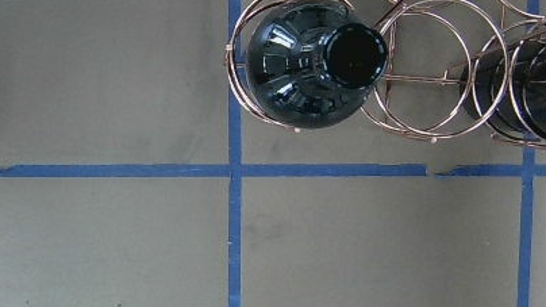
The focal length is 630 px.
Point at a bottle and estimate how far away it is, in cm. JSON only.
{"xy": [315, 62], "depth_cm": 25.6}
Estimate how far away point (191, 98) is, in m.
0.50
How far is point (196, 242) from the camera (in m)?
0.51
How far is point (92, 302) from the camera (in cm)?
50.9
